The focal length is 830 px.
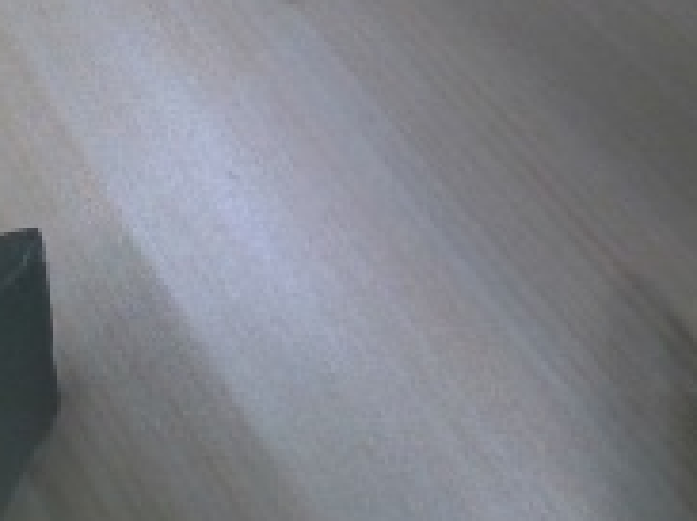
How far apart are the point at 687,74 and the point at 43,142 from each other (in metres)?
0.10

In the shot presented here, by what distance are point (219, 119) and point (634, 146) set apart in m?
0.06

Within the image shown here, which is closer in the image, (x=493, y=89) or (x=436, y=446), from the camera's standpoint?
(x=436, y=446)

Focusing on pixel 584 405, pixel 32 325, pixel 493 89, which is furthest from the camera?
pixel 493 89

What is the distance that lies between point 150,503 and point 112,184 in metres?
0.04

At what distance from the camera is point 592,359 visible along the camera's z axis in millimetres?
107

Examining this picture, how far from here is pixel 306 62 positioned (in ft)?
0.42

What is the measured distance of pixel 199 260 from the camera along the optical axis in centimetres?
11.2

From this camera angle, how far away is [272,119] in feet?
0.40

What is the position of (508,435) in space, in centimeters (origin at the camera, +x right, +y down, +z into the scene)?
(1.9, 2.1, 10.3)

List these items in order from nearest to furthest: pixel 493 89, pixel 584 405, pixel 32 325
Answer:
1. pixel 32 325
2. pixel 584 405
3. pixel 493 89

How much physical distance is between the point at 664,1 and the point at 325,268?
7.3 centimetres

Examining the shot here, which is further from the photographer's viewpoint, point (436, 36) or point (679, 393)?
point (436, 36)

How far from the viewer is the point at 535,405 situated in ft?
0.34

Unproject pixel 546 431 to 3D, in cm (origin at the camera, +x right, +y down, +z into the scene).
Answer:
(2.4, 2.1, 10.3)

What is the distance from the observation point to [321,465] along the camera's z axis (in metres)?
0.10

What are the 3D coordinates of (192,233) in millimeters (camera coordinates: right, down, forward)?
(-22, -4, 113)

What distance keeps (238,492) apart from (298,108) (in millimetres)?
56

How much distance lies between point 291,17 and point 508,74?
35 mm

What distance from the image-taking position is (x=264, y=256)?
0.11 meters

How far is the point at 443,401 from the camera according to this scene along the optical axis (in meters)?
0.10

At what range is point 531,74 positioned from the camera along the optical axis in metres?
0.13

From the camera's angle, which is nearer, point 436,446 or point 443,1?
point 436,446
